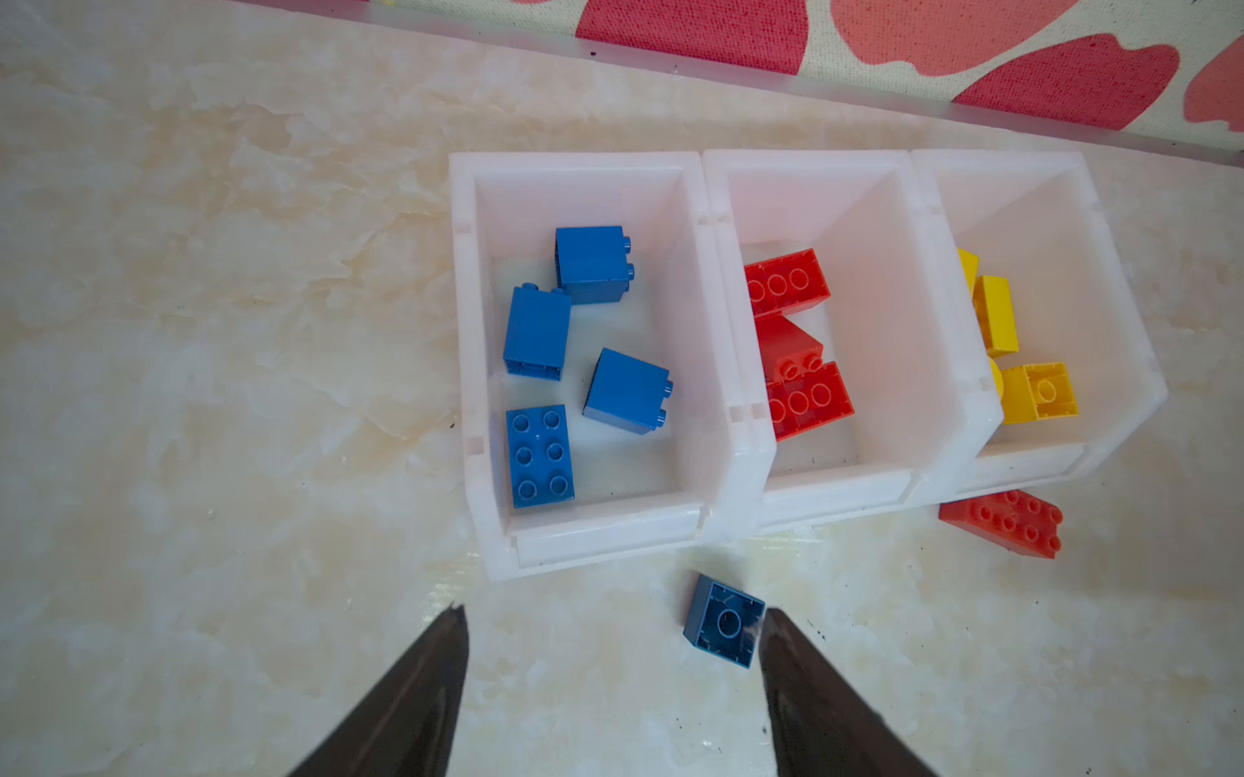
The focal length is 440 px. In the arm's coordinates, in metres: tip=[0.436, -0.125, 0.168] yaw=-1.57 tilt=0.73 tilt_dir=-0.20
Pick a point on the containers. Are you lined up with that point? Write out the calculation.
Containers: at (606, 537)
Spot straight below the gripper: (572, 557)
Offset right in the image ≈ 0.015 m
Offset up in the image ≈ 0.009 m
Image right, in the arm's axes = (cos(yaw), sin(yaw)) = (cos(-1.57), sin(-1.57)) = (0.001, -1.000)
Image up, in the arm's axes = (-sin(yaw), cos(yaw)) = (1.000, 0.001)
Move = offset right * image right + offset up * image up = 0.015 * (0.001, -1.000) + 0.009 * (1.000, 0.001) = (0.009, -0.015) m
New position = tip + move = (0.436, -0.125) + (0.009, -0.015) = (0.445, -0.140) m
Distance to move = sqrt(0.009^2 + (-0.015)^2) = 0.017 m
Lined up (within 0.02 m)? 0.017 < 0.02, so yes
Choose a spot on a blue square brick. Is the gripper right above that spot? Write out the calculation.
Blue square brick: at (725, 629)
Spot straight below the gripper: (572, 557)
Offset right in the image ≈ 0.082 m
Offset up in the image ≈ -0.037 m
Image right, in the arm's axes = (cos(yaw), sin(yaw)) = (cos(-1.57), sin(-1.57)) = (0.001, -1.000)
Image up, in the arm's axes = (-sin(yaw), cos(yaw)) = (1.000, 0.001)
Move = offset right * image right + offset up * image up = 0.082 * (0.001, -1.000) + (-0.037) * (1.000, 0.001) = (-0.037, -0.082) m
New position = tip + move = (0.436, -0.125) + (-0.037, -0.082) = (0.399, -0.207) m
Distance to move = sqrt((-0.037)^2 + (-0.082)^2) = 0.090 m
Lined up (within 0.02 m)? 0.090 >= 0.02, so no
